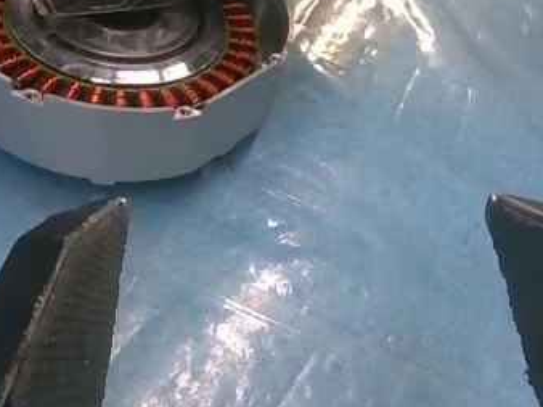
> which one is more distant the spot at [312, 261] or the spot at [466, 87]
It's the spot at [466, 87].
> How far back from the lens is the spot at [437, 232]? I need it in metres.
It's 0.177 m away.
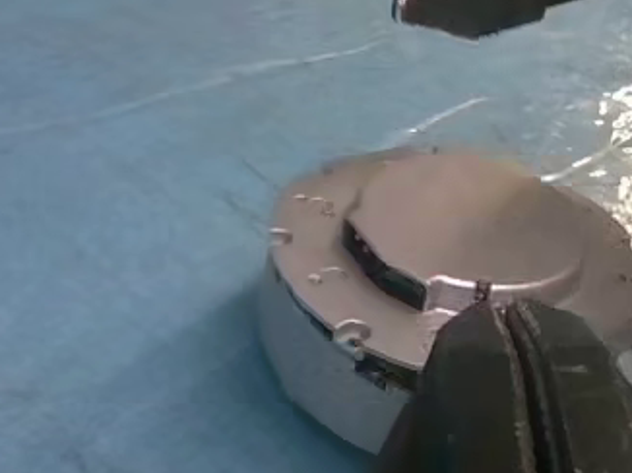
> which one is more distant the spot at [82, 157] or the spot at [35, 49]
It's the spot at [35, 49].
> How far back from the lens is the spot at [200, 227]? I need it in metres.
It's 0.233 m away.
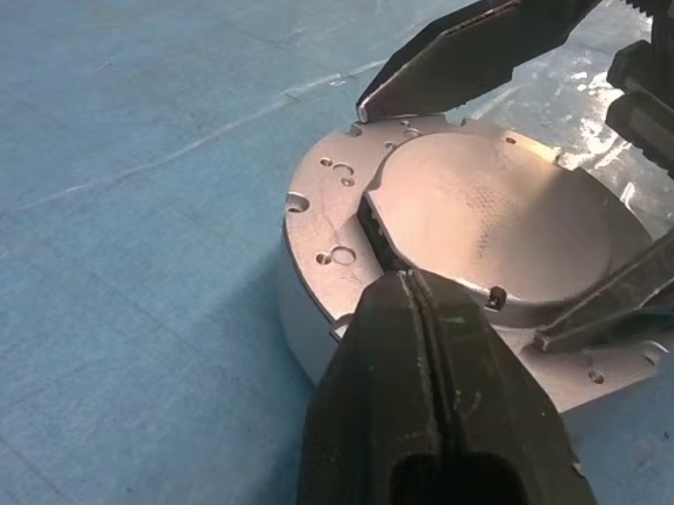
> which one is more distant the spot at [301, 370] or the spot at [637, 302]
It's the spot at [301, 370].
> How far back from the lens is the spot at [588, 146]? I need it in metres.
It's 0.226 m away.
